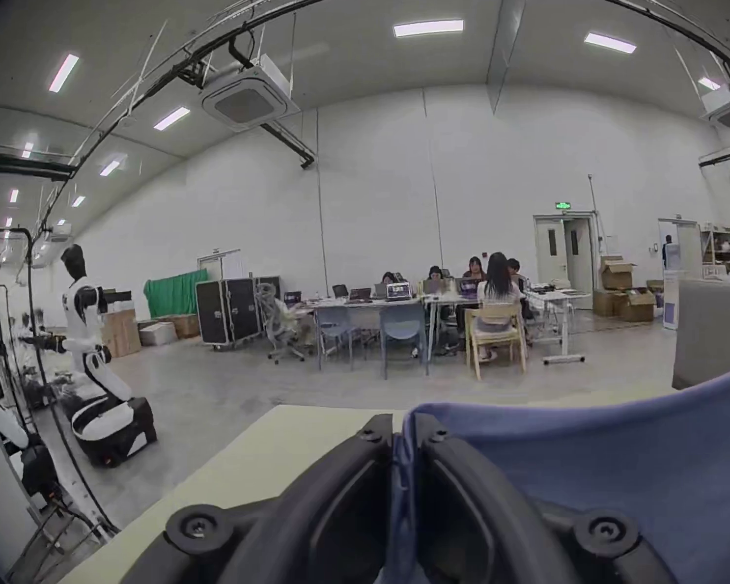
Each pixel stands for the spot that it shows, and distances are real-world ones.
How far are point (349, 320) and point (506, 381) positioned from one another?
1870 millimetres

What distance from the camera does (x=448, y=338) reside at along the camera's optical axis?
4.26m

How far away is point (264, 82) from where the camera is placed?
2419 millimetres

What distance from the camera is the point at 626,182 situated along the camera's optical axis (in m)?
4.25

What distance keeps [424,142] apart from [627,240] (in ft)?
17.25

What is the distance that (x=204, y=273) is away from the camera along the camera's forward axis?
23.209ft

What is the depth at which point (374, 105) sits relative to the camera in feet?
18.71

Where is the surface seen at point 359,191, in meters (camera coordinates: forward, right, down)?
(5.918, -0.150, -2.217)

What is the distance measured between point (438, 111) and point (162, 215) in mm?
8772

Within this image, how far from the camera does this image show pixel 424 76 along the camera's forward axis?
4964 mm

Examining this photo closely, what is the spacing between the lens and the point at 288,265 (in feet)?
21.27

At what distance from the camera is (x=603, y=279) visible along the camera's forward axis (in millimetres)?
4431

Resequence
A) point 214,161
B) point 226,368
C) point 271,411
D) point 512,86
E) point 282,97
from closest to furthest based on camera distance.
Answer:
point 271,411
point 282,97
point 226,368
point 512,86
point 214,161

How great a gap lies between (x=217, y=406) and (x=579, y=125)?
8.45 metres

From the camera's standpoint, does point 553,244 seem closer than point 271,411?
No

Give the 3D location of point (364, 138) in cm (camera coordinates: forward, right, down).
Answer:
(581.7, -10.2, -351.3)

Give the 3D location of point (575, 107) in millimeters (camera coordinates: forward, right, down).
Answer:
(4405, 4873, -4565)

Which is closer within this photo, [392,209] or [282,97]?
[282,97]

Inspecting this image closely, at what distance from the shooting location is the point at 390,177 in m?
5.72

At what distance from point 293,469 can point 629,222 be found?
24.826ft

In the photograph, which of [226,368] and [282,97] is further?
[226,368]

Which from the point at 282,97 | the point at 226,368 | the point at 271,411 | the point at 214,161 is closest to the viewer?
the point at 271,411

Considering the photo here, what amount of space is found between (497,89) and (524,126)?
1.15 metres
